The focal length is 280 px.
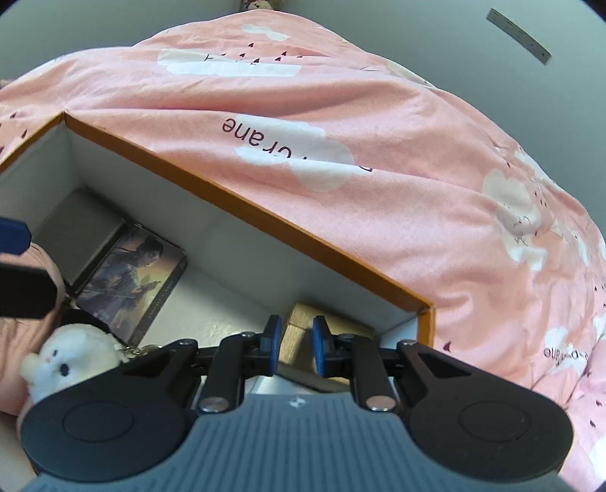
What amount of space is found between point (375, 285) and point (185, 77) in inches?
12.71

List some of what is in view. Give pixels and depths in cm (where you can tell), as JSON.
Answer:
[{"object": "orange-rimmed box", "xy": [240, 201], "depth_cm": 14.1}, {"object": "tan cardboard block", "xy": [299, 329], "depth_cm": 17.2}, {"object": "picture card", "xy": [132, 280], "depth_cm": 18.8}, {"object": "pink bedcover", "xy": [378, 113], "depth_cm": 30.5}, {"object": "pink pouch", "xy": [22, 329]}, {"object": "white plush toy", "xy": [68, 356], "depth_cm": 11.1}]

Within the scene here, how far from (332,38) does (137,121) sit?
0.664 meters

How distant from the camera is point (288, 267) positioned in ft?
0.551

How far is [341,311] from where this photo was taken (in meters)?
0.181

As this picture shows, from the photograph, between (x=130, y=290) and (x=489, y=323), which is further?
(x=489, y=323)

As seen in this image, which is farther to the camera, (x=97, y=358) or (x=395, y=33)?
(x=395, y=33)

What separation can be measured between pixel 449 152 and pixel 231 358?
1.141 ft

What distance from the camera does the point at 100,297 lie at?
17.2 centimetres

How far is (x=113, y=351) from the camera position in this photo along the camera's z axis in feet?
0.440

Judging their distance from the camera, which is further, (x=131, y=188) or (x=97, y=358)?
(x=131, y=188)

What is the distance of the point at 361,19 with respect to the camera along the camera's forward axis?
1.244 meters

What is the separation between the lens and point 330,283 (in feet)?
0.532

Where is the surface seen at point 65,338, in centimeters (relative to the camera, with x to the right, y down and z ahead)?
(-13.4, 4.8, 11.7)

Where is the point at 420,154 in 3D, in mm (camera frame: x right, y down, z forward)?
(145, -119, 299)

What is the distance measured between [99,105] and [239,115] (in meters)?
0.187

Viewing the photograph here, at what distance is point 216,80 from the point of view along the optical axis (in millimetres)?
279

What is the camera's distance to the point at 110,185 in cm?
18.3
